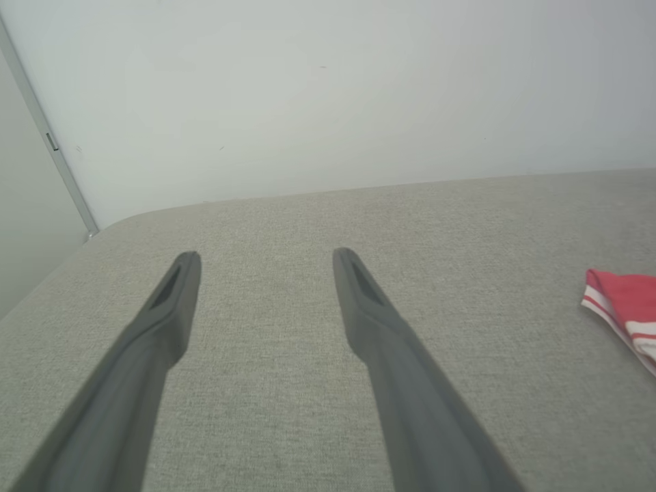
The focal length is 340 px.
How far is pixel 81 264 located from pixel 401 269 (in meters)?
0.389

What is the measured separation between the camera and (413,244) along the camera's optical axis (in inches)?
13.73

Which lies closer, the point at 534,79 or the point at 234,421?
the point at 234,421

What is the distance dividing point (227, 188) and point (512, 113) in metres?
0.553

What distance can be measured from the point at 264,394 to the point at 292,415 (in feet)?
0.076

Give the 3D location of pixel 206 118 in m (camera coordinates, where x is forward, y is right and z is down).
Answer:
(0.612, -0.233, -0.246)

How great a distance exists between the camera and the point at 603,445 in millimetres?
191

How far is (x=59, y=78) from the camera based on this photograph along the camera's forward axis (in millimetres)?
558

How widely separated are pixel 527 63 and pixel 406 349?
26.63 inches

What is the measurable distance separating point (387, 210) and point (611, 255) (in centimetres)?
21.0

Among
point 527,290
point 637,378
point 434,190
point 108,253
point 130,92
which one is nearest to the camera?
point 637,378

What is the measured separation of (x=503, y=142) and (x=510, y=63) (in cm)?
13.4

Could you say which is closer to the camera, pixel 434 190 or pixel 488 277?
pixel 488 277

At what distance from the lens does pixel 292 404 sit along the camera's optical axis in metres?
0.214

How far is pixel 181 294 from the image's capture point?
83mm

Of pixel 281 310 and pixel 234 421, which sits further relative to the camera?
pixel 281 310

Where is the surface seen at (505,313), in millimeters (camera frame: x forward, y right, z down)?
(265, 130, 50)

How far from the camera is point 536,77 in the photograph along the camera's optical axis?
0.587m

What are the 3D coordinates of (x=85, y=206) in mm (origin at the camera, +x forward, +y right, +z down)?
(703, -559, -91)

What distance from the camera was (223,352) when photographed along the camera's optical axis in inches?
9.70

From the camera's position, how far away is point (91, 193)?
0.691m

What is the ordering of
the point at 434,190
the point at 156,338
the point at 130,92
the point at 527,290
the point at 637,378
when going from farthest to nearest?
the point at 130,92 > the point at 434,190 > the point at 527,290 > the point at 637,378 > the point at 156,338

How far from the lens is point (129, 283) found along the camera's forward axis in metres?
0.331
